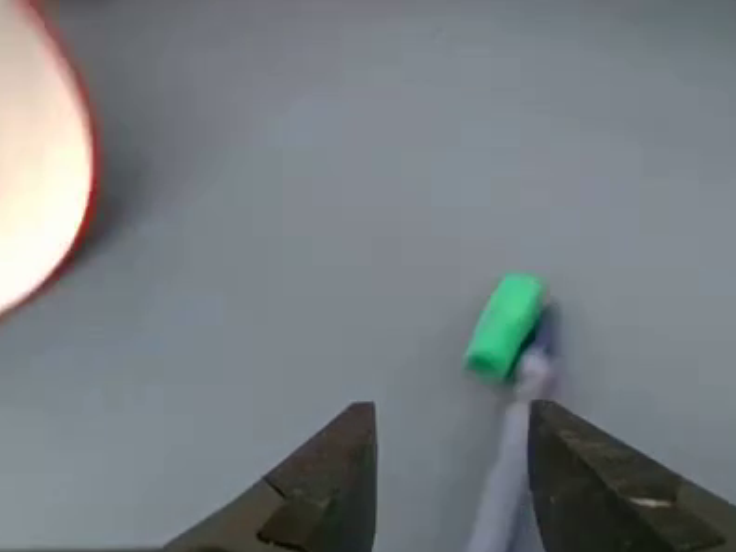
the counter near (363, 184) or the green stub near (508, 328) farther away:
counter
the green stub near (508, 328) overall length (cm):
2.4
3D distance between the counter near (363, 184) and the green stub near (508, 328) (cm):
5.4
depth reading for the blue crayon near (493, 519) (cm):
12.8
